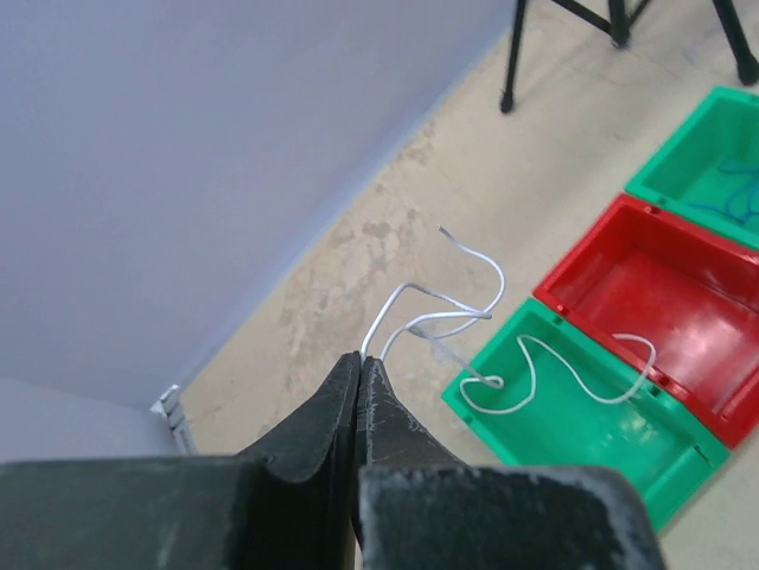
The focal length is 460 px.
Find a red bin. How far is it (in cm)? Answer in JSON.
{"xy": [652, 276], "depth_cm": 43.1}
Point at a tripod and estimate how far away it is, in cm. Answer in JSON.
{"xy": [618, 26], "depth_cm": 52.7}
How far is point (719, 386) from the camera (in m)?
0.372
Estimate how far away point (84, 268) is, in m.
0.569
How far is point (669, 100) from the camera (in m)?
0.496
